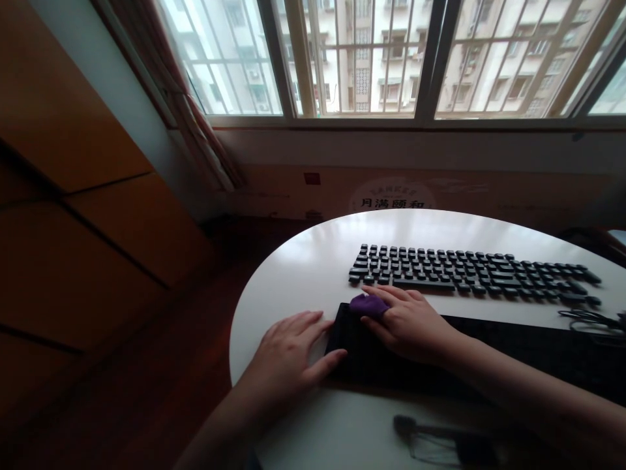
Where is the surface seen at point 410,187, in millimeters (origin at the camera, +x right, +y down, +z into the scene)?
(612, -407, 1233)

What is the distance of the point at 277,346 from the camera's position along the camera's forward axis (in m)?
0.28

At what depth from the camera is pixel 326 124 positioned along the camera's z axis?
46.53 inches

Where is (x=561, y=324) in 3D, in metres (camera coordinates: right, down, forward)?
(0.374, 0.182, 0.245)

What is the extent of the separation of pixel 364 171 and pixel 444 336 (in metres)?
1.26

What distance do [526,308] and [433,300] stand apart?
0.495 feet

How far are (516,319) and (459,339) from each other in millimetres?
150

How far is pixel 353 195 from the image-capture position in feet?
4.57

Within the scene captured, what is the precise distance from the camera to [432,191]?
1.19 m

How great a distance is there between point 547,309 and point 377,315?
0.30 metres

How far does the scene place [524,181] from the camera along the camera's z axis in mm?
950

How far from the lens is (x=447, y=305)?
0.32 meters

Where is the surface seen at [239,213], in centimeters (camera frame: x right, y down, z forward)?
(-52.7, -20.9, 170.7)

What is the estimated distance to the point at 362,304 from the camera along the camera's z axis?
31.5cm

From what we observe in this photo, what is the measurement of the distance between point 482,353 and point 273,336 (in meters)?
0.26

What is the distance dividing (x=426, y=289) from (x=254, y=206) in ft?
5.24

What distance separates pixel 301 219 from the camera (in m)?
1.67

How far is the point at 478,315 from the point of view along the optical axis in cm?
28.5
